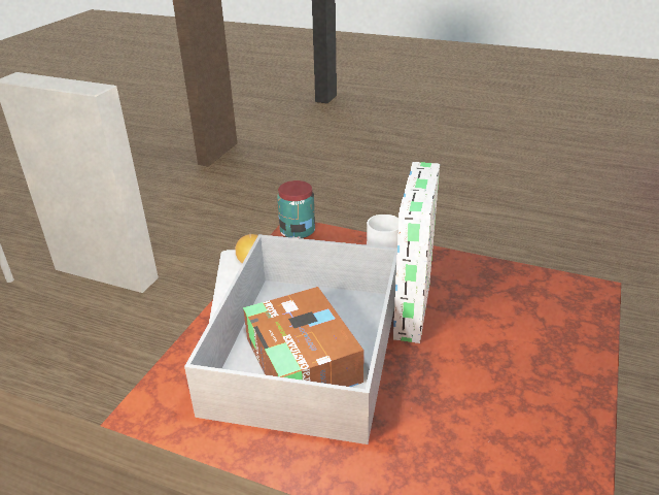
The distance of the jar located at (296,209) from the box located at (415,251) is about 45.6cm.
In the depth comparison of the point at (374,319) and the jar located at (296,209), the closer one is the point at (374,319).
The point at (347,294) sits 133.2cm from the camera.
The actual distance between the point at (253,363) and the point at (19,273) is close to 185.6cm.
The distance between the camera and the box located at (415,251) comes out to 108.9cm.
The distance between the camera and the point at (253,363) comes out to 116.4cm.
